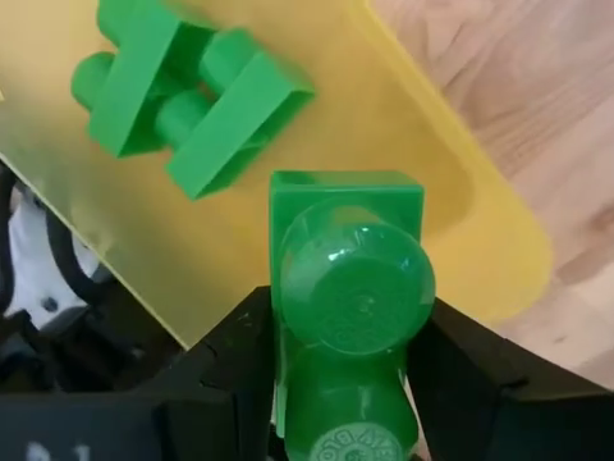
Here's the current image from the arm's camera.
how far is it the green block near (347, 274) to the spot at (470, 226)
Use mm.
Around 141 mm.
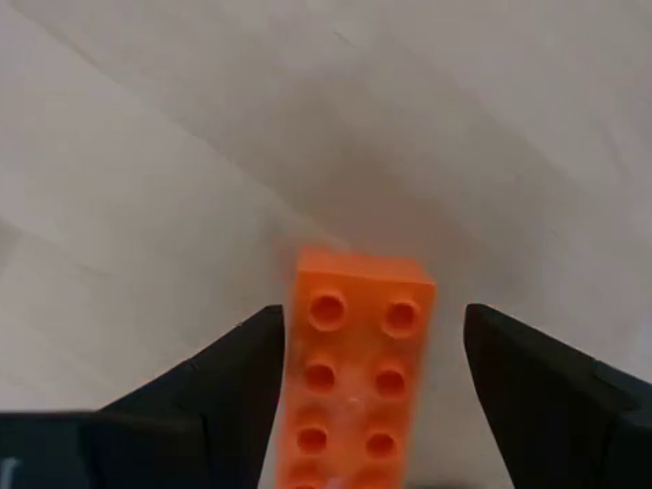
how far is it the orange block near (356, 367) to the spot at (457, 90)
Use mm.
Around 68 mm.
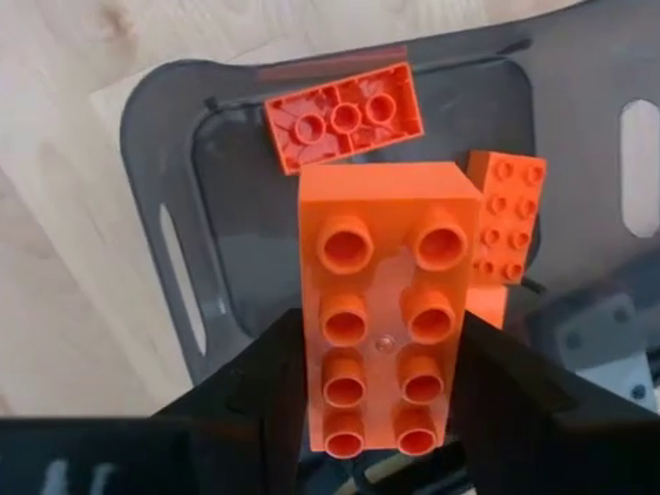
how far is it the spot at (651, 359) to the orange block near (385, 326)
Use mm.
Around 257 mm.
